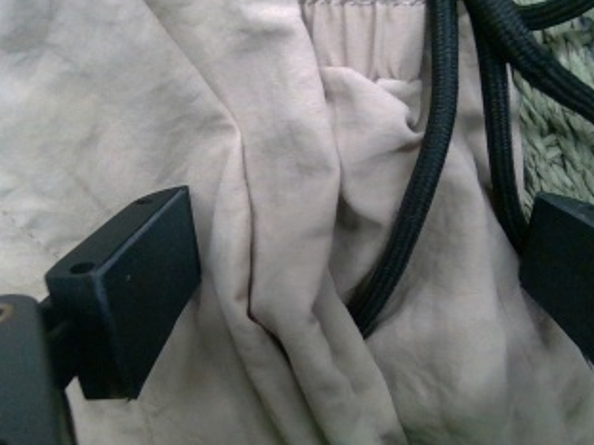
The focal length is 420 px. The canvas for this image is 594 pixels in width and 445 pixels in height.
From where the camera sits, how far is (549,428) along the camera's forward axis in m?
0.09

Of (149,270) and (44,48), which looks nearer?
(149,270)

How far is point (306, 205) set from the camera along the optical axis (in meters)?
0.09

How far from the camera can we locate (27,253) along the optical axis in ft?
0.34

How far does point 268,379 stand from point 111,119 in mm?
70

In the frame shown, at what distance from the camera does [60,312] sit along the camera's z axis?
0.07 m

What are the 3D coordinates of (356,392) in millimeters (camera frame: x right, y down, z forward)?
(13, 38, 91)

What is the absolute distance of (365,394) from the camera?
0.297 feet

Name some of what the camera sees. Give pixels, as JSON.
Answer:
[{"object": "black cable", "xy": [424, 155]}]

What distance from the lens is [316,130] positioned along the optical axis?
89mm

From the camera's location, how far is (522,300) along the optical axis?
91 mm

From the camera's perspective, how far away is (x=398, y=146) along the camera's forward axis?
3.52 inches

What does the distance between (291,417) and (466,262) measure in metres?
0.05

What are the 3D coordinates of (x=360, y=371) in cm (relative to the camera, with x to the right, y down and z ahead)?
(1.4, 3.3, 9.1)

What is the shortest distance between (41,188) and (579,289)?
0.12 metres

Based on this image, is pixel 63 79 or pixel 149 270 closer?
pixel 149 270

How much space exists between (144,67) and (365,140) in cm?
5.3
